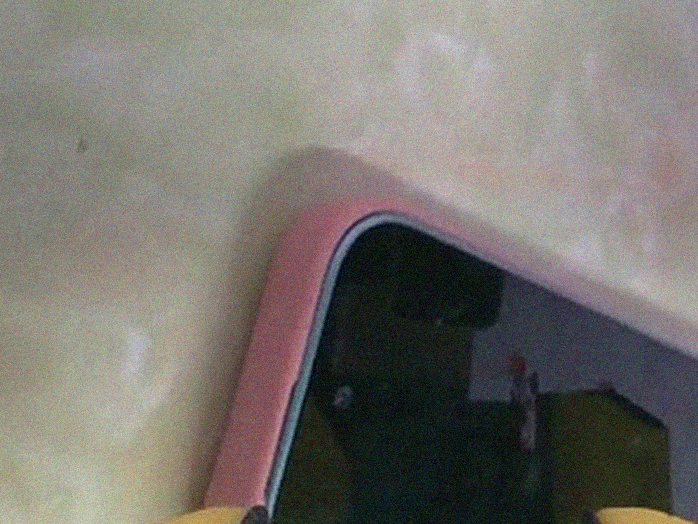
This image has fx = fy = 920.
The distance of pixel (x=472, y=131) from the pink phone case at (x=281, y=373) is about 2.6 in.
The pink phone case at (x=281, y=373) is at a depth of 5.0 in.
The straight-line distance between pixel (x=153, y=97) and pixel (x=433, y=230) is 1.8 in.
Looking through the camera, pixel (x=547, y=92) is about 7.2 in away.
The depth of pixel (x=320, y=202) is 5.7 in.
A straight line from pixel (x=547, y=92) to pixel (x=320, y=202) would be 2.5 in long.
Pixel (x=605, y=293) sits 7.8 in from the camera.
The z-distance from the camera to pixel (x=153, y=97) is 4.9 in.
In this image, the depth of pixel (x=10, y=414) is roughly 4.5 in.
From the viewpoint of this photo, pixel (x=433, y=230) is 5.6 in away.
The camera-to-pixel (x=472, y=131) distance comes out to 6.6 in.
